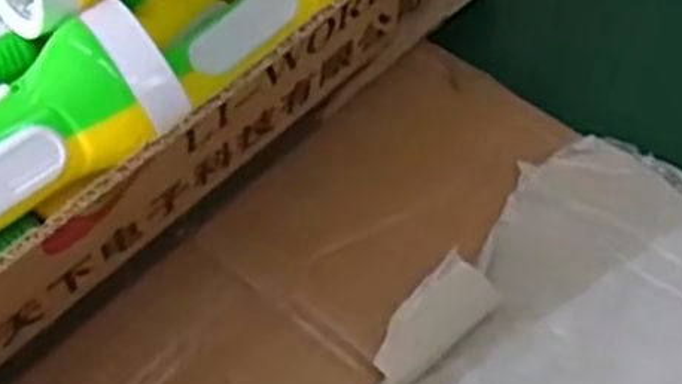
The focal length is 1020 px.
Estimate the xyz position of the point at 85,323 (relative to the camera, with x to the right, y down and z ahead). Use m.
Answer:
(-0.092, 0.047, 0.362)

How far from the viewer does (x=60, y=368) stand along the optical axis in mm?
355

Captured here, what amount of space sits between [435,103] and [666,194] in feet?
0.310

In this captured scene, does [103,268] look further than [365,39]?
No

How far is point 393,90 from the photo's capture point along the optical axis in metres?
0.417

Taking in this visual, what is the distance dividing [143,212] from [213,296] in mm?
50

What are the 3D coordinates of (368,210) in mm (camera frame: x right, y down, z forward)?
(10, 7, 391)

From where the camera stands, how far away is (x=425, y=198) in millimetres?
394

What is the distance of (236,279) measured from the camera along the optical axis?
372 mm

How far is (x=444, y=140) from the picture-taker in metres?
0.406

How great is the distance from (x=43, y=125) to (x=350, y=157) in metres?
0.136

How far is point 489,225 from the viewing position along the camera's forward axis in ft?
1.273

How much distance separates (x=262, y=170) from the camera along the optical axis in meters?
0.397

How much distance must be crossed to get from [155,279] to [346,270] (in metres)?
0.070

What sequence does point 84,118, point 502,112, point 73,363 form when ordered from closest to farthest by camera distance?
point 84,118 → point 73,363 → point 502,112

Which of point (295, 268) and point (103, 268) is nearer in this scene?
point (103, 268)

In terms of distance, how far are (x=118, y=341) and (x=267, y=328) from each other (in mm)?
53

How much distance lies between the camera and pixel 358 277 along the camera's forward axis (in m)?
0.378

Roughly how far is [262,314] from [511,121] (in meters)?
0.127

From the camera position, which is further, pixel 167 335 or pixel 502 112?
pixel 502 112

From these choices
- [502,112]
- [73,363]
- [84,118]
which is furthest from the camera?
[502,112]

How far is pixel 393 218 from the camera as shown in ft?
1.282

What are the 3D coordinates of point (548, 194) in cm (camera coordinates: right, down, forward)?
(7.8, 0.1, 38.8)
